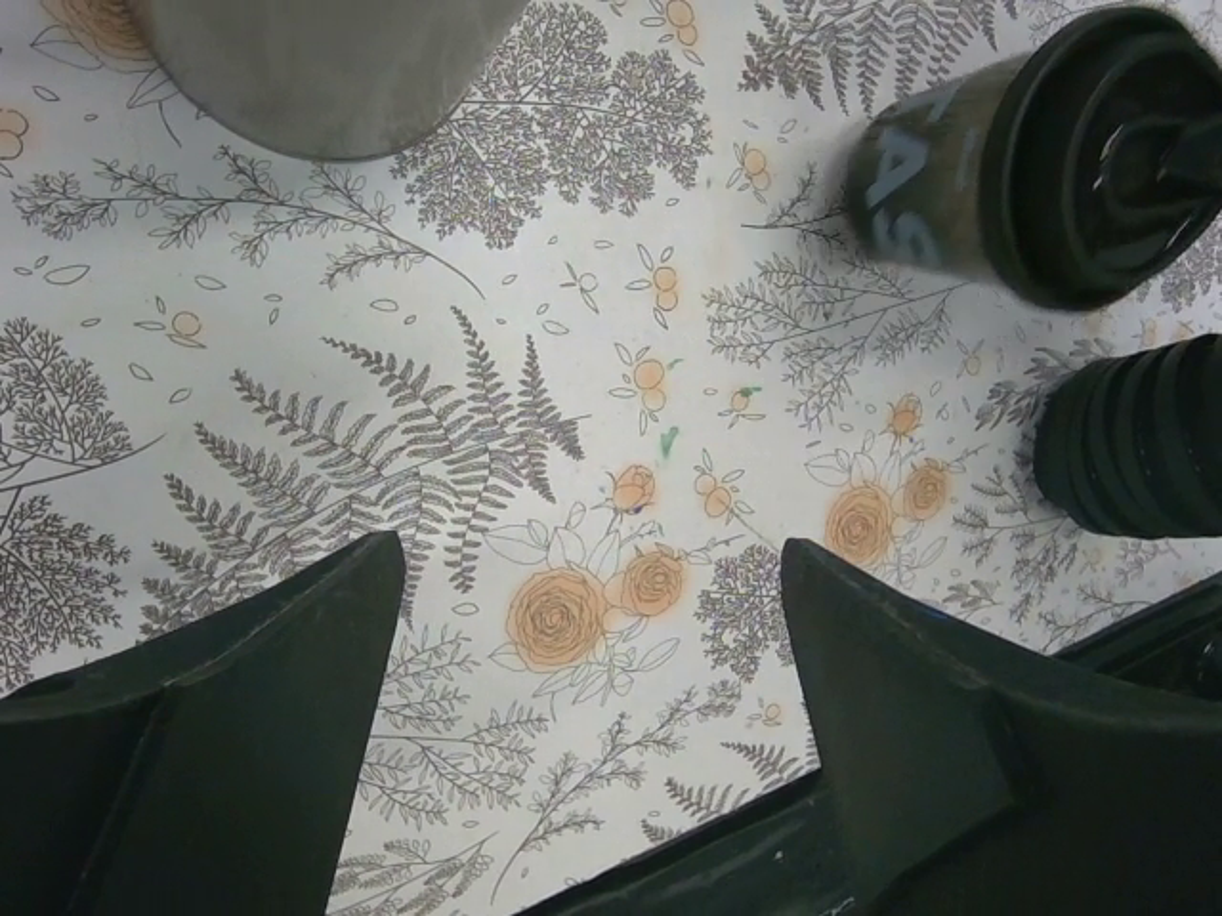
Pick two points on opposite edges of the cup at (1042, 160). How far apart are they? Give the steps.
True size ≈ 8.2 cm
Opposite edges: (997, 64), (1109, 302)
Size in the image = sqrt((1109 - 997)^2 + (302 - 64)^2) = 263 px
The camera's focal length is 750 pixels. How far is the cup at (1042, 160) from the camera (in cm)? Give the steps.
Distance from the camera = focal length * true size / size in the image = 750 * 8.2 / 263 = 23.4 cm
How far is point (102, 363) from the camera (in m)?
0.22
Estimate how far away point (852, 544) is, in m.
0.34
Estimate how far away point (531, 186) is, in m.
0.26
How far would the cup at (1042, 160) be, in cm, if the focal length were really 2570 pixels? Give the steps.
Distance from the camera = focal length * true size / size in the image = 2570 * 8.2 / 263 = 80.1 cm
